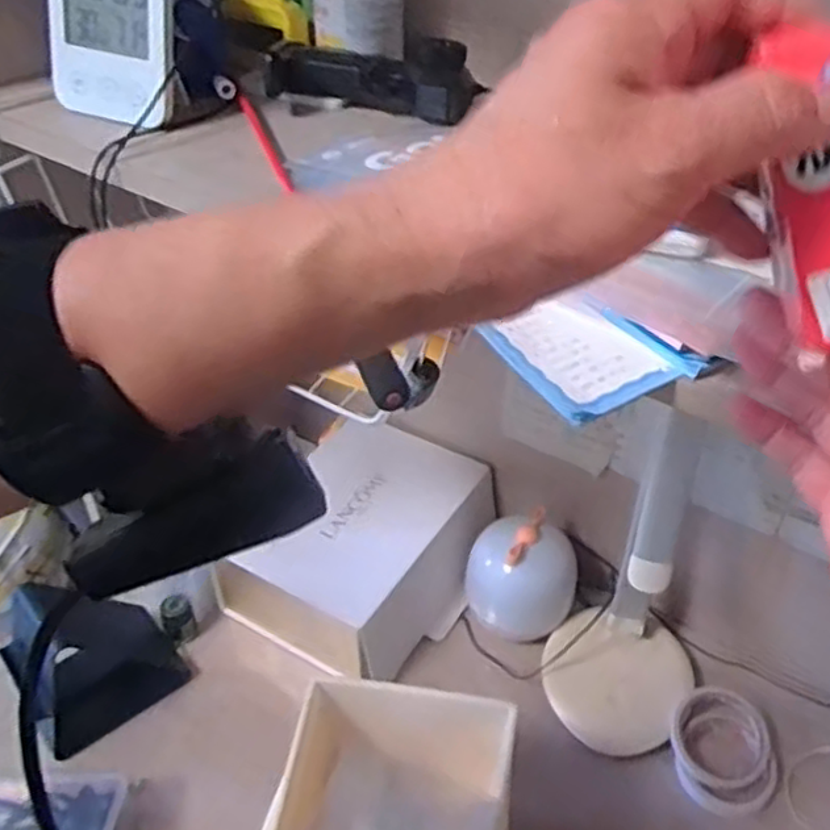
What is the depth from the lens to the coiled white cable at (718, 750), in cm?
75.2
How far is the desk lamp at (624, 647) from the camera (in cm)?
71.1
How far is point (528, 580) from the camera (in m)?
0.789
